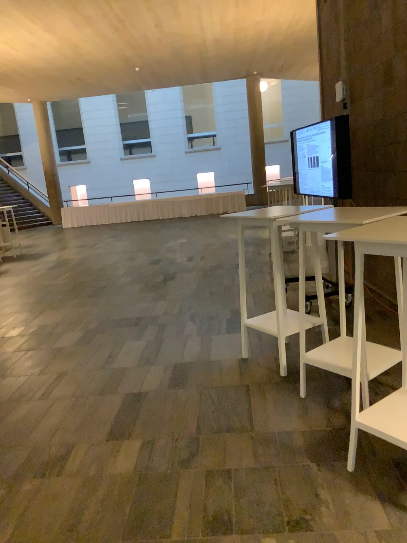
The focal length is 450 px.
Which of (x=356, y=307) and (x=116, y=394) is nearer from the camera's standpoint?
(x=356, y=307)

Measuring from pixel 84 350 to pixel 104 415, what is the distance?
4.35ft

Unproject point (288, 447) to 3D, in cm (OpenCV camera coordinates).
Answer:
(46, 98, 244)

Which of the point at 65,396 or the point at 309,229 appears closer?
the point at 309,229

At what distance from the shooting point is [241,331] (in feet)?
11.6

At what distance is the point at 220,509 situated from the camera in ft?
6.72

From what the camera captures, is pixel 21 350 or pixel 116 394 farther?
pixel 21 350

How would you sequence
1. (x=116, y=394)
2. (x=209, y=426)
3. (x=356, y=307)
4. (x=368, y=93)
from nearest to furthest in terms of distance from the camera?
(x=356, y=307), (x=209, y=426), (x=116, y=394), (x=368, y=93)

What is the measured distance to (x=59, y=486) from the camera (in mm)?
2322

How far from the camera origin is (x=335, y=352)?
114 inches

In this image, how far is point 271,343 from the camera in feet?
12.5

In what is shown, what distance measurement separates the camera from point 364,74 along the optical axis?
4.25 meters

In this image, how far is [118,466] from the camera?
243 cm

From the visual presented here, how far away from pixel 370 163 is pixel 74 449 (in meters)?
3.82

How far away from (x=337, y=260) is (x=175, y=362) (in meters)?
1.58

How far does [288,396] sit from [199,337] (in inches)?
55.5

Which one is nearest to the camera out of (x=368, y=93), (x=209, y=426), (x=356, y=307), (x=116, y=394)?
(x=356, y=307)

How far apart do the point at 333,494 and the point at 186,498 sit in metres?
0.68

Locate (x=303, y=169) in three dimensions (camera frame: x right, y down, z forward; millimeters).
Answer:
(1109, -1056, 4977)

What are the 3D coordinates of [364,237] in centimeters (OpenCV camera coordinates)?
(73, -13, 204)

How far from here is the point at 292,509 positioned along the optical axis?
2008 mm

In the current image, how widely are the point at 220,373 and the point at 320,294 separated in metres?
1.03

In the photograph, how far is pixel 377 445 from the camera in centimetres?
236
